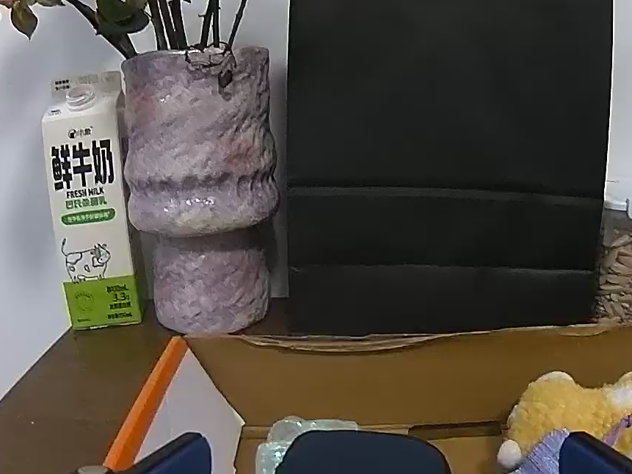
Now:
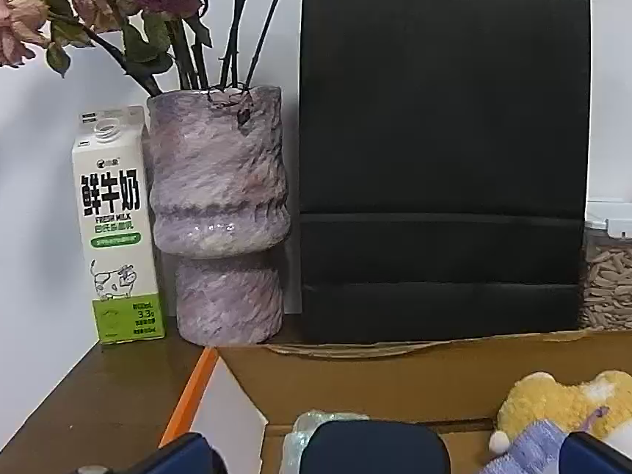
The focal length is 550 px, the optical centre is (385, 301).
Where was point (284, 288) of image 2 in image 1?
[271, 269]
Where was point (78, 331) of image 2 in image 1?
[49, 315]
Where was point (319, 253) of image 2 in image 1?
[308, 231]
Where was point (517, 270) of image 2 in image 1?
[528, 253]
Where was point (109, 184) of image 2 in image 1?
[81, 155]
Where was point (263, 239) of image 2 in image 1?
[247, 215]
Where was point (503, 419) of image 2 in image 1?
[514, 426]
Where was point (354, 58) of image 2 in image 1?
[350, 15]
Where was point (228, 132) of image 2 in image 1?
[208, 96]
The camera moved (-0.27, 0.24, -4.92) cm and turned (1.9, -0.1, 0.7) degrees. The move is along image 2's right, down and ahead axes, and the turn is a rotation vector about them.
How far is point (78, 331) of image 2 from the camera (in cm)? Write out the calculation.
Match in image 1: (49, 315)
Lens distortion: too large to triangulate
Estimated depth ≈ 61.7 cm
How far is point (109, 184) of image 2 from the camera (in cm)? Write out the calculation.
Match in image 1: (81, 155)
Lens distortion: too large to triangulate
Estimated depth ≈ 46.2 cm
